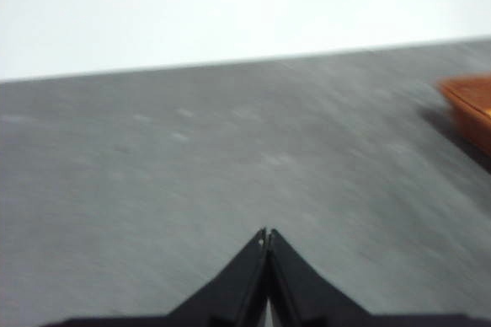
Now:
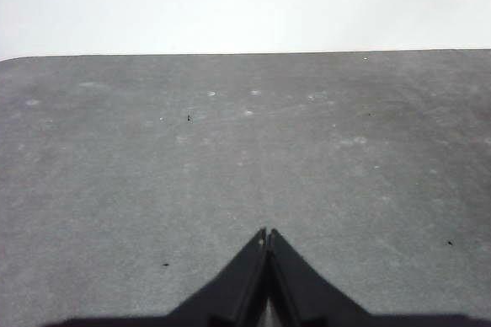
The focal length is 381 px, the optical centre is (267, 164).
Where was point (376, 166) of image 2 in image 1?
[302, 184]
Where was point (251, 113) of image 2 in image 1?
[182, 137]
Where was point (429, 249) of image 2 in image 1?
[349, 263]
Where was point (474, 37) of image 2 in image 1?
[382, 37]
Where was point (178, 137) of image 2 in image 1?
[113, 173]
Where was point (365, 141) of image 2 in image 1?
[290, 158]
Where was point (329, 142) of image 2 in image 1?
[259, 163]
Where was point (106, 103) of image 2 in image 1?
[30, 139]
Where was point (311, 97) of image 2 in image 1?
[237, 113]
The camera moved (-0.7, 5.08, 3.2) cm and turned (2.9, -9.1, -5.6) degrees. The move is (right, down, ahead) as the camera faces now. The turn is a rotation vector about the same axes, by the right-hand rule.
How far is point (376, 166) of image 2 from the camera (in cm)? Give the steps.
Match in image 1: (302, 184)
Lens distortion: small
With the camera's turn undone = (302, 184) rotated by (-2.9, 9.1, 5.6) degrees = (361, 211)
Disparity in y = 211 - 166 = 45 px
Pixels from centre = 211 - 164 = 47 px
Depth = (focal length * move down - pixels from centre * move ahead) / disparity = (381 * 5.08 - 47 * 3.2) / 45 = (1935.48 - 150.4) / 45 = 1785.08 / 45 = 39.7 cm
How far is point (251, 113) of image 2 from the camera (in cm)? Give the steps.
Match in image 1: (182, 137)
Lens distortion: small
With the camera's turn undone = (182, 137) rotated by (-2.9, 9.1, 5.6) degrees = (246, 152)
Disparity in y = 152 - 113 = 39 px
Pixels from centre = 152 - 164 = -12 px
Depth = (focal length * move down - pixels from centre * move ahead) / disparity = (381 * 5.08 - (-12) * 3.2) / 39 = (1935.48 - (-38.4)) / 39 = 1973.88 / 39 = 50.6 cm
